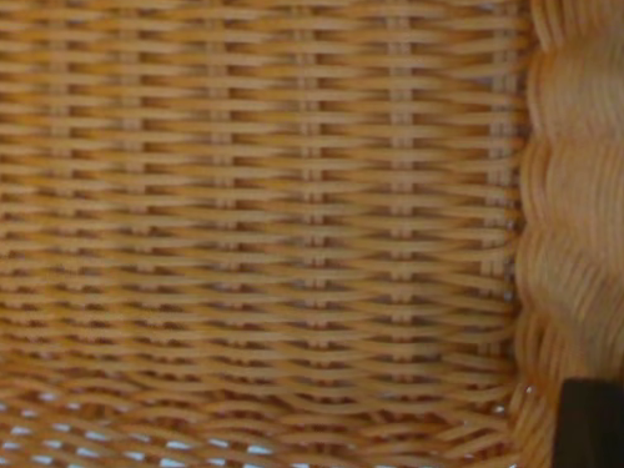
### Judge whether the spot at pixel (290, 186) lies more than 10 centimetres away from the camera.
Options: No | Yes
Yes

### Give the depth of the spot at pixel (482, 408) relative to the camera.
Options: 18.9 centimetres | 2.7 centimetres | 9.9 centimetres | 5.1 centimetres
18.9 centimetres

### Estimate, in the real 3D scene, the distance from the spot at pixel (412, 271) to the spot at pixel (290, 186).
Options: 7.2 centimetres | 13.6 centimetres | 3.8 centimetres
3.8 centimetres

